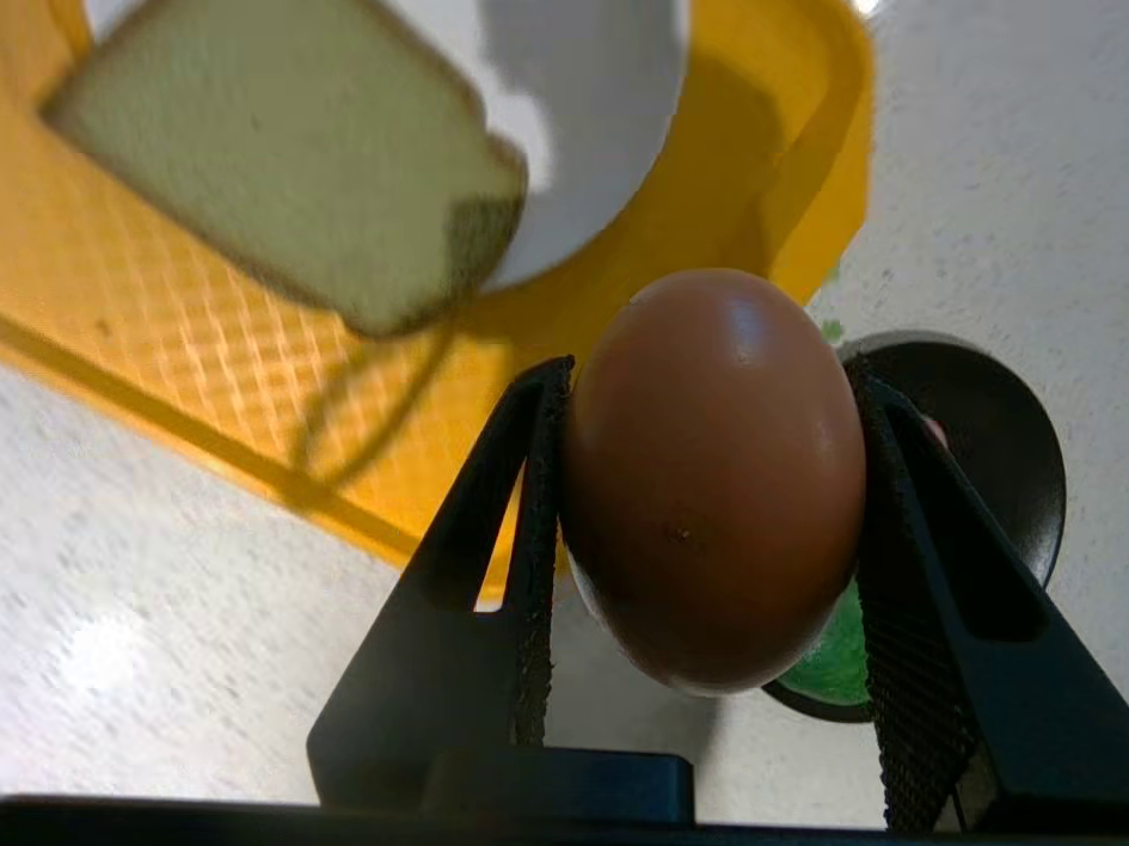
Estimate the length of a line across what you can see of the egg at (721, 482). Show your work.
True size ≈ 3.8 cm
Endpoints: (564, 482), (865, 482)
Size in pixels = 865 − 564 = 301 px
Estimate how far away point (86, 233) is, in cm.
27.1
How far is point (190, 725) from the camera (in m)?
0.327
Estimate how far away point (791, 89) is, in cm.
32.9
